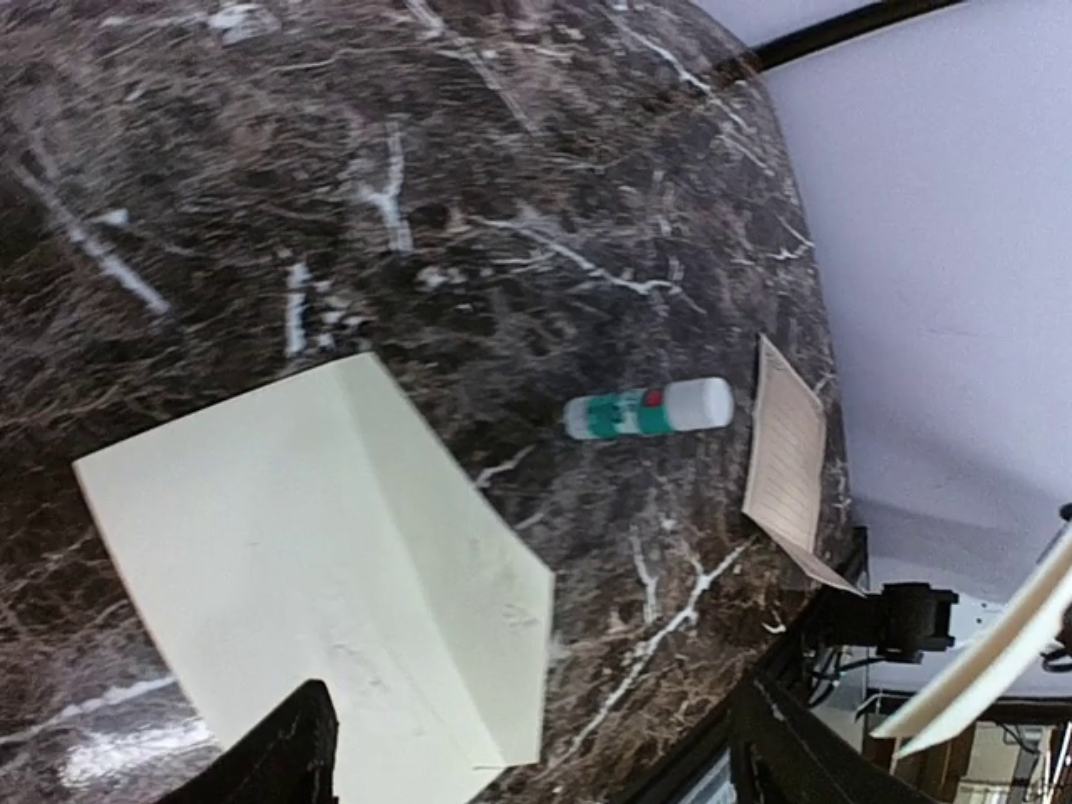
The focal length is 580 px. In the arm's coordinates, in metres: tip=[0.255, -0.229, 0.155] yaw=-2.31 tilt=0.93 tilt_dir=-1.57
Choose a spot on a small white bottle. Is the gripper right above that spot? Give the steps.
Small white bottle: pixel (694, 402)
Where the gripper would land: (268, 594)
Error right in the image ≈ 0.162 m
Error up in the image ≈ 0.077 m
Image right, in the arm's axes = (cos(yaw), sin(yaw)) = (cos(-2.31), sin(-2.31)) = (-0.674, -0.739)
Image up, in the arm's axes = (-sin(yaw), cos(yaw)) = (0.739, -0.674)
Move = error right * image right + error up * image up = 0.162 * (-0.674, -0.739) + 0.077 * (0.739, -0.674) = (-0.052, -0.172) m
Goal = tip + move = (0.255, -0.229) + (-0.052, -0.172) = (0.203, -0.401) m
Distance to move = sqrt((-0.052)^2 + (-0.172)^2) = 0.180 m
Lined up (within 0.02 m)? 0.180 >= 0.02, so no
